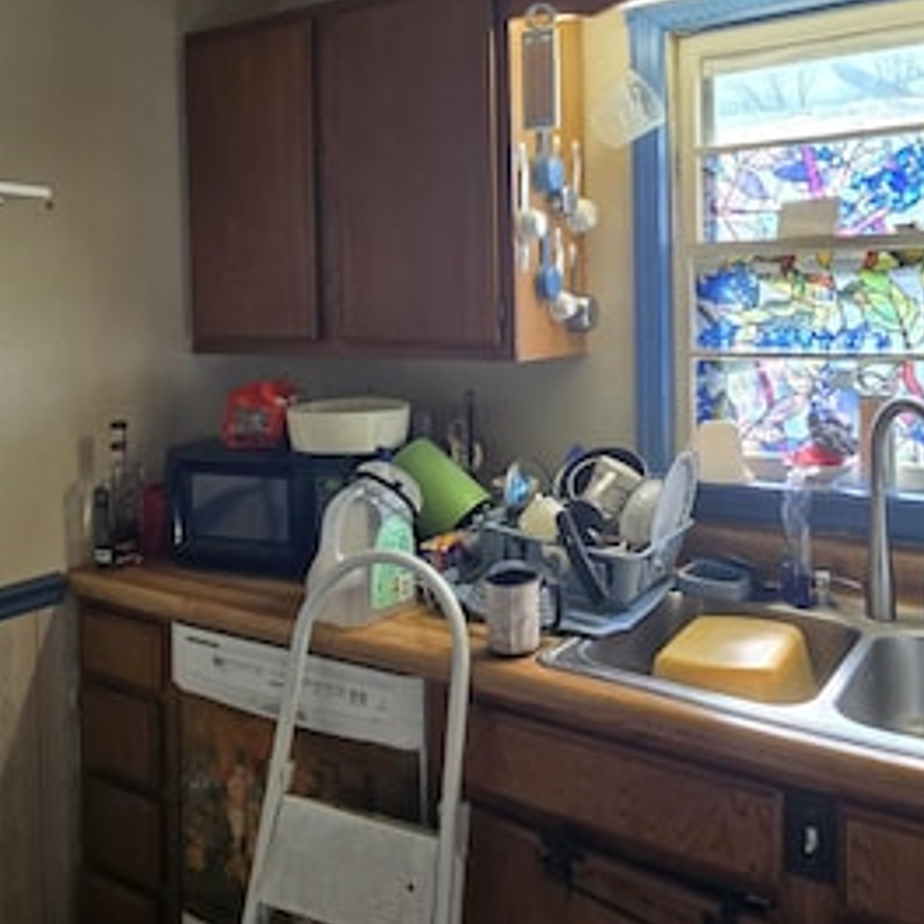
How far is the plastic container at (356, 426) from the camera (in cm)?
199.6
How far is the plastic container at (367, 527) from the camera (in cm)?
169.3
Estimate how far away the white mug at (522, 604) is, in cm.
153.6
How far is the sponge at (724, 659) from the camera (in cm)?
149.5
